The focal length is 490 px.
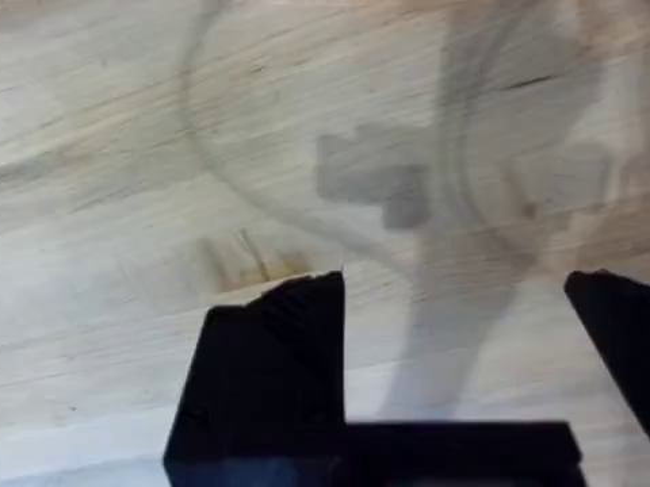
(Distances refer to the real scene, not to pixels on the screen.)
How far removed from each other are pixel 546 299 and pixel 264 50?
0.865 ft

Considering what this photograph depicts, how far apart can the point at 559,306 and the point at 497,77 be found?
0.172 metres

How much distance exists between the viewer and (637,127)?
0.309 m

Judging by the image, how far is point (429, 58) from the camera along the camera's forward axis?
310 millimetres

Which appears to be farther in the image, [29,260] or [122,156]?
[29,260]

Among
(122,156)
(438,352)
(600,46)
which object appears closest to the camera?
(600,46)

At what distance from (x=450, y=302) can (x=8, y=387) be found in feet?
1.286

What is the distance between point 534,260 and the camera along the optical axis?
348 millimetres

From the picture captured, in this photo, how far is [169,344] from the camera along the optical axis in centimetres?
41.1

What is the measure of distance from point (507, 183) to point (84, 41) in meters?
0.297

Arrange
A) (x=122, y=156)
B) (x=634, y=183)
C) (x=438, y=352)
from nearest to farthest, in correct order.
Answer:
(x=634, y=183)
(x=122, y=156)
(x=438, y=352)

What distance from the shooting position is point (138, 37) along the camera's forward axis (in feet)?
1.075

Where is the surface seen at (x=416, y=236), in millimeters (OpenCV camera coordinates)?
(66, -5, 352)

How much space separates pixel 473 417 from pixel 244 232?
240 millimetres

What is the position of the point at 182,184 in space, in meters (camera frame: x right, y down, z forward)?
(-0.103, -0.042, 0.360)

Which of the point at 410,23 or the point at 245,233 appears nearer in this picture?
the point at 410,23

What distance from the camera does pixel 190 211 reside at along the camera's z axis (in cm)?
36.7

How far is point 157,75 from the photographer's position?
0.335 m

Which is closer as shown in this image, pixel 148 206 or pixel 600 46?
pixel 600 46

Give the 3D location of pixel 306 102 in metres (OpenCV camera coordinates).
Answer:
(-0.012, -0.094, 0.329)

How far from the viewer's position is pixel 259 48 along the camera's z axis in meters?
0.321

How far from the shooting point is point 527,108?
0.313 meters
